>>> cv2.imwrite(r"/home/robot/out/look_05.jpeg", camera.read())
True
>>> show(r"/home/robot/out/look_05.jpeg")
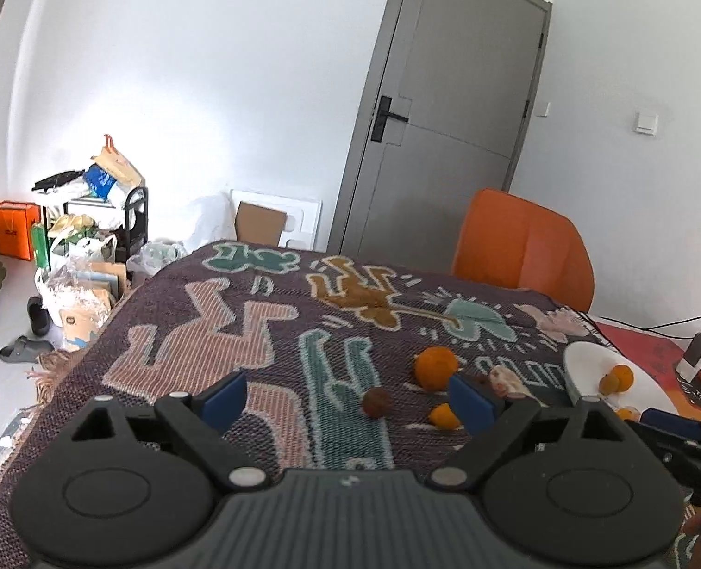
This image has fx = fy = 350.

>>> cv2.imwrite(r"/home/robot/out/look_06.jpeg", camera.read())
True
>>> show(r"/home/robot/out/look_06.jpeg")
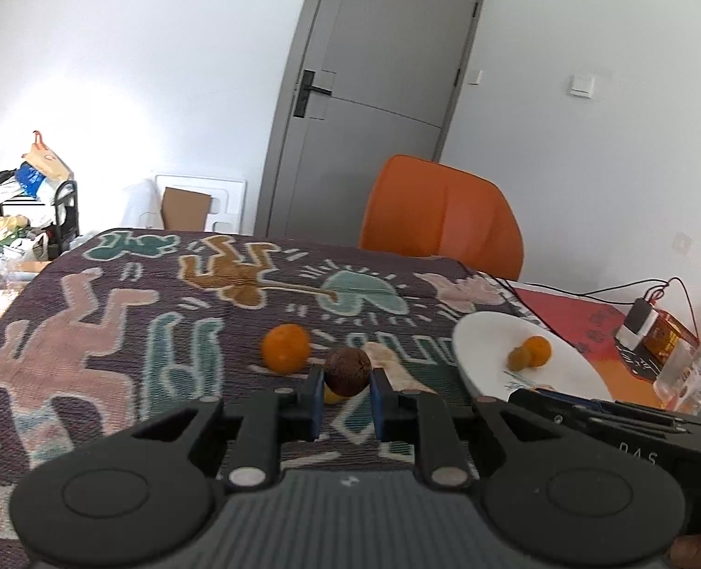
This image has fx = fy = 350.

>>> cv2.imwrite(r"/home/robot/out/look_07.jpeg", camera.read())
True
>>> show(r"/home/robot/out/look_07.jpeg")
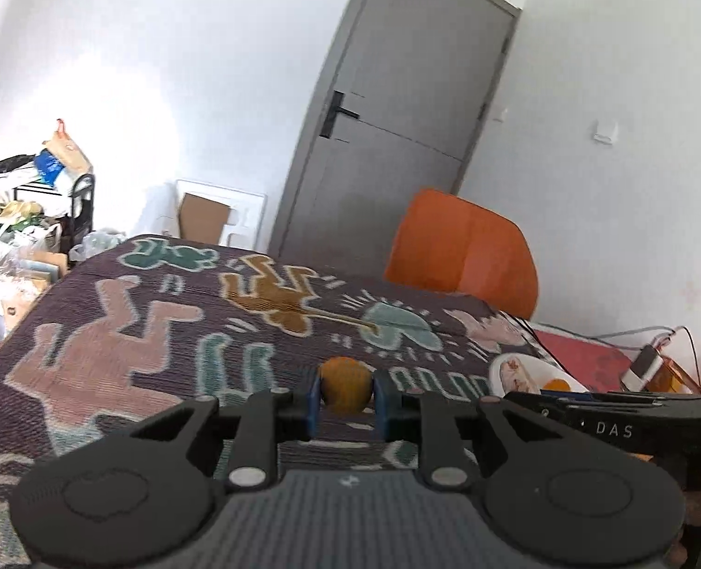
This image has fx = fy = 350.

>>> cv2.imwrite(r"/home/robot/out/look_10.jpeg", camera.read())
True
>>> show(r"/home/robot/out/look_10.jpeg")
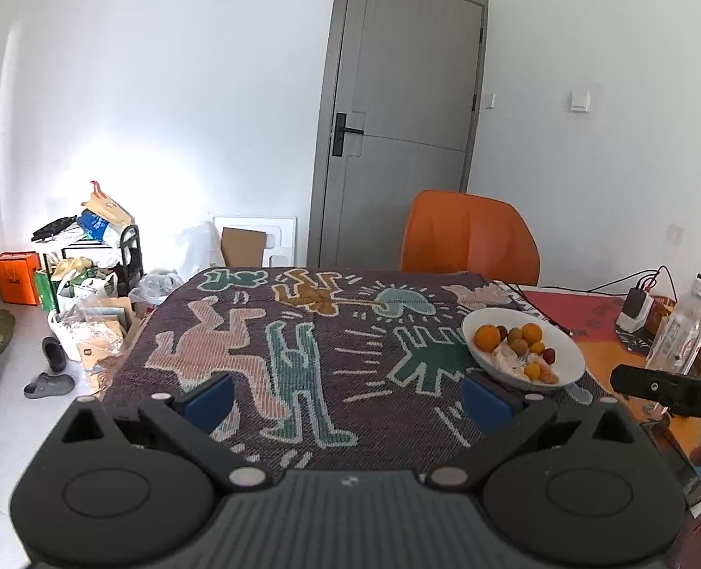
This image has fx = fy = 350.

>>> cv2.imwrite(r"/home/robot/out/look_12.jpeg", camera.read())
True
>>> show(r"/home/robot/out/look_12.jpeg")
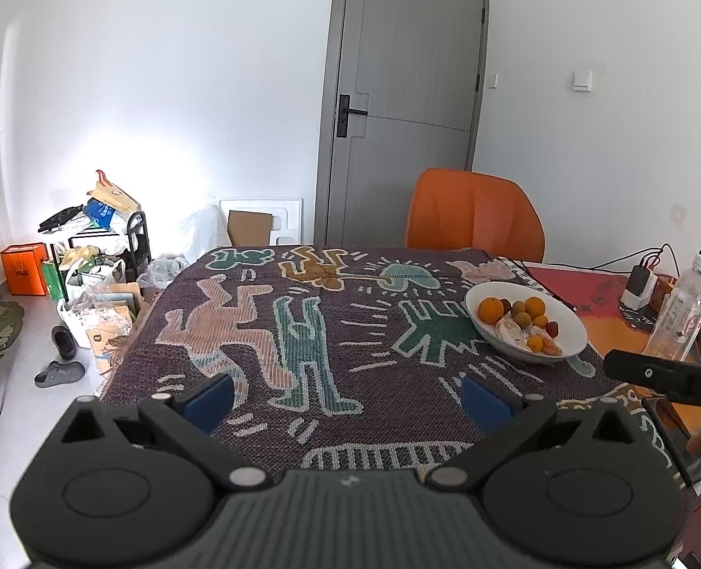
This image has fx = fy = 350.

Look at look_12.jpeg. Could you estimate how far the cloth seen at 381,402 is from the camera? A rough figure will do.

Around 0.4 meters.

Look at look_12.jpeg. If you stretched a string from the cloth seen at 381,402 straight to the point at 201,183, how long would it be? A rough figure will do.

That's roughly 1.7 meters.

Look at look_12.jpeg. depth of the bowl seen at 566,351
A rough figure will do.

Depth: 0.4 meters.

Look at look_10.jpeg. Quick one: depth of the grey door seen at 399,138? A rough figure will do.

It's about 1.7 meters away.

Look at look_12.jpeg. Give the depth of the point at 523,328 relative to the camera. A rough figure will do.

I'd estimate 0.5 meters.

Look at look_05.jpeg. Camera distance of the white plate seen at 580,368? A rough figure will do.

Around 0.4 meters.

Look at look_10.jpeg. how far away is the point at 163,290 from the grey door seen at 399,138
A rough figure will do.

Somewhere around 1.5 meters.

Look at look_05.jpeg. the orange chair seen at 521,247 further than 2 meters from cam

Nope.

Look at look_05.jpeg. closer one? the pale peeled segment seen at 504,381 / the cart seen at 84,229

The pale peeled segment is closer.

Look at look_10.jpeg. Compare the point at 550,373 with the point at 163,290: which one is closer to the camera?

The point at 550,373 is closer to the camera.

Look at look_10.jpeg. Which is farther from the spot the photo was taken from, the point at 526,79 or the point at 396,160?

The point at 396,160 lies farther out.

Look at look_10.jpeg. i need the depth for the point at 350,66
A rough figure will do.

1.5 meters, roughly.

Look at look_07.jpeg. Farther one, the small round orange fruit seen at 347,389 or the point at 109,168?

It would be the point at 109,168.

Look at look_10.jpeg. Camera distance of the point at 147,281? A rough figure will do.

1.5 meters from the camera.

